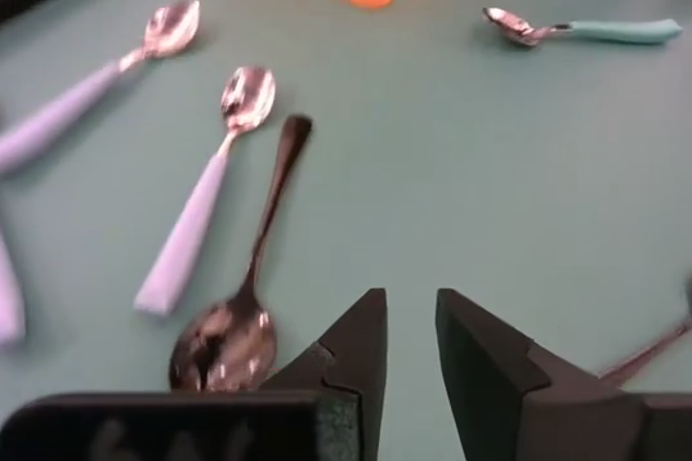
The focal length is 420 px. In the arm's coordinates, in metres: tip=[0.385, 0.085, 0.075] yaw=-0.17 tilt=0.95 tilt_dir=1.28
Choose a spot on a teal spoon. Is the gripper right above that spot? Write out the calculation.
Teal spoon: pixel (590, 30)
Going straight down, the gripper lands at: (367, 385)
Error right in the image ≈ 0.178 m
Error up in the image ≈ 0.281 m
Image right, in the arm's axes = (cos(yaw), sin(yaw)) = (cos(-0.17), sin(-0.17)) = (0.986, -0.169)
Image up, in the arm's axes = (-sin(yaw), cos(yaw)) = (0.169, 0.986)
Move = error right × image right + error up × image up = 0.178 × (0.986, -0.169) + 0.281 × (0.169, 0.986) = (0.223, 0.247) m
Goal = tip + move = (0.385, 0.085) + (0.223, 0.247) = (0.608, 0.332) m
Length of the move = √(0.223² + 0.247²) = 0.333 m
Lined up (within 0.02 m)? 0.333 ≥ 0.02, so no
